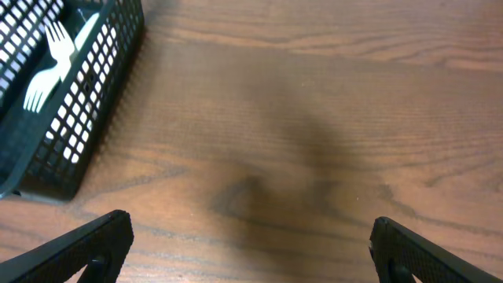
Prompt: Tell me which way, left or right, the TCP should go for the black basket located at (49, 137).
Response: With the gripper as reference, the black basket sits to the left.

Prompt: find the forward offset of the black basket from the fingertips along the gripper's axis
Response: The approach depth from the fingertips to the black basket is about 0.111 metres.

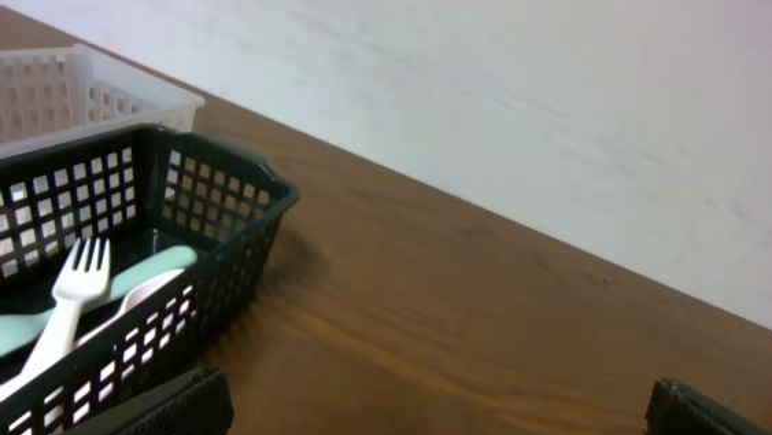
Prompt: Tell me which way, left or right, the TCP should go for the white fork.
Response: With the gripper as reference, the white fork sits to the left.

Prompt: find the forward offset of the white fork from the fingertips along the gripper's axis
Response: The approach depth from the fingertips to the white fork is about 0.166 metres.

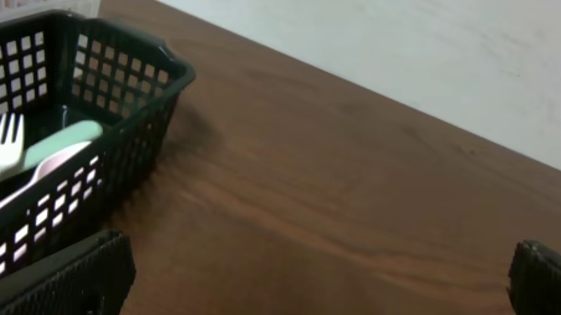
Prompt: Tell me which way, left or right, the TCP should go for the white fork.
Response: With the gripper as reference, the white fork sits to the left.

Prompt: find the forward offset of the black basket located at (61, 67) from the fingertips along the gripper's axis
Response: The approach depth from the fingertips to the black basket is about 0.246 metres.

